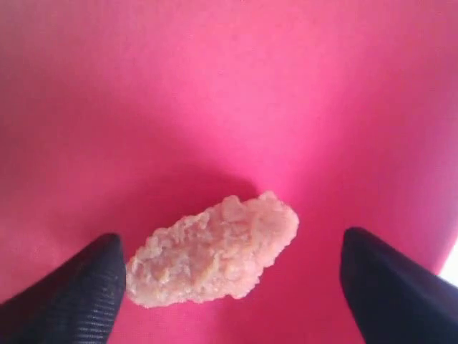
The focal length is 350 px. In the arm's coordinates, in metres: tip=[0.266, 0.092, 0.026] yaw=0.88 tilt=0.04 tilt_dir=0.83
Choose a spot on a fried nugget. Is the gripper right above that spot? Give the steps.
Fried nugget: pixel (214, 251)
Where the gripper would land: (229, 228)
Gap right in the picture ≈ -0.006 m
Gap up in the picture ≈ -0.009 m
Picture right, in the arm's axes = (cos(yaw), sin(yaw)) = (cos(0.88), sin(0.88)) = (0.637, 0.771)
Picture up, in the arm's axes = (-sin(yaw), cos(yaw)) = (-0.771, 0.637)
Move = gap right * picture right + gap up * picture up = -0.006 * (0.637, 0.771) + (-0.009) * (-0.771, 0.637) = (0.003, -0.010) m
Target = tip + move = (0.266, 0.092) + (0.003, -0.010) = (0.269, 0.082) m
Distance to move = sqrt(0.003^2 + (-0.010)^2) = 0.010 m
Lined up (within 0.02 m)? 0.010 < 0.02, so yes
